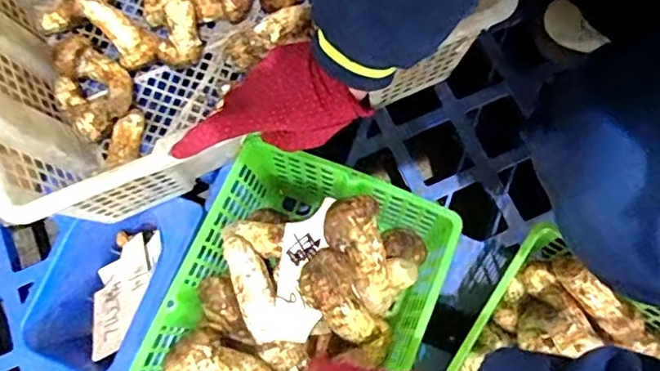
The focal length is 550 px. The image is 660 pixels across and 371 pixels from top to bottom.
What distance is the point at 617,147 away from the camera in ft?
1.00

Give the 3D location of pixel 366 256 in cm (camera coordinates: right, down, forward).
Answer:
(3.2, 6.2, 48.6)

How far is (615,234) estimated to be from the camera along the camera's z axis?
30.7 centimetres

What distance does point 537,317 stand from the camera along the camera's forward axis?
499 millimetres

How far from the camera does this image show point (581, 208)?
324mm

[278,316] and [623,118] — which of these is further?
[278,316]

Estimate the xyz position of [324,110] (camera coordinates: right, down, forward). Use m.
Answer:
(-0.004, -0.057, 0.422)

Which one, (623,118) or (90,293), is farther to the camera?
(90,293)

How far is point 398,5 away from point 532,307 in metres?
0.31

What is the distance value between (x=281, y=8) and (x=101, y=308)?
40.4cm

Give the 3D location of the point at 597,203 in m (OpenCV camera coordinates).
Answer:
(0.151, 0.010, 0.312)

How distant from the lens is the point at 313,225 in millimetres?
522

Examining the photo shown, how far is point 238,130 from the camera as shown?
432 millimetres

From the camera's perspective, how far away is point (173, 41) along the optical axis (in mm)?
595

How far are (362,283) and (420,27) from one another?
234mm

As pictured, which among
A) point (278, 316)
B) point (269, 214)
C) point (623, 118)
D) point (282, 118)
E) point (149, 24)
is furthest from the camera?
point (149, 24)

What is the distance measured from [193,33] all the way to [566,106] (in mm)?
406

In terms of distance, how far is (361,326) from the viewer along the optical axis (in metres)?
0.48

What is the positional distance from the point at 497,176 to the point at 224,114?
31.8cm

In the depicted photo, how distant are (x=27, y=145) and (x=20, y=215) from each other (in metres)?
0.09

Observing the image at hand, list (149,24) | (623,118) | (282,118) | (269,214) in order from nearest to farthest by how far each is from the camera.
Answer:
(623,118)
(282,118)
(269,214)
(149,24)

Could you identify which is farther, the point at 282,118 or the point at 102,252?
the point at 102,252

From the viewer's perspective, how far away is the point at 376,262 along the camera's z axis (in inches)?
19.15
